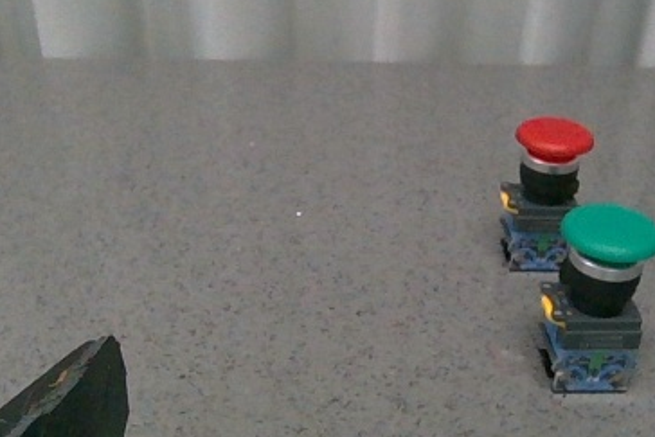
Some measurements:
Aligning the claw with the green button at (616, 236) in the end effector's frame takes 97 mm right and 80 mm down.
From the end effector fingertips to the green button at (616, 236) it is 199 mm.
